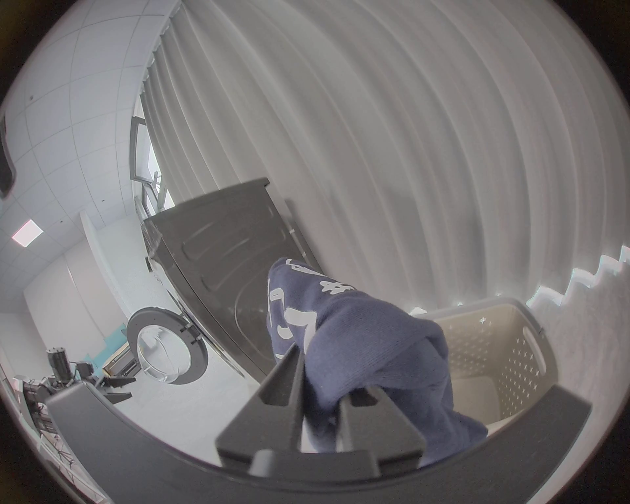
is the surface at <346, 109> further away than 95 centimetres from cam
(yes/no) No.
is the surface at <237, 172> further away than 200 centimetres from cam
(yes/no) No.
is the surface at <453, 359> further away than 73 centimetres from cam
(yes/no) No.
